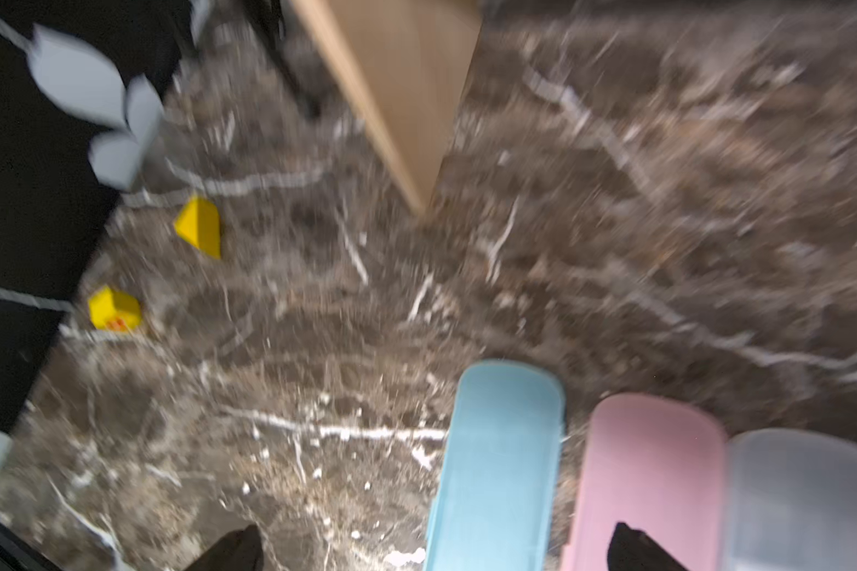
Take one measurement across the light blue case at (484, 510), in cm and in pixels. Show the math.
True size: about 7.8 cm
Edges: (434, 503), (549, 521)
Apparent size = sqrt((549 - 434)^2 + (521 - 503)^2) = 116 px
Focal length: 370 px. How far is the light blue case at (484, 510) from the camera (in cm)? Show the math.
Depth = focal length * true size / apparent size = 370 * 7.8 / 116 = 24.9 cm
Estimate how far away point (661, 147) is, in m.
0.291
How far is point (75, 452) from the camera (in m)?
0.387
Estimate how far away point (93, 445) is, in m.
0.382
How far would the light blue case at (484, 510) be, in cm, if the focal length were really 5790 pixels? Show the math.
Depth = focal length * true size / apparent size = 5790 * 7.8 / 116 = 389.3 cm
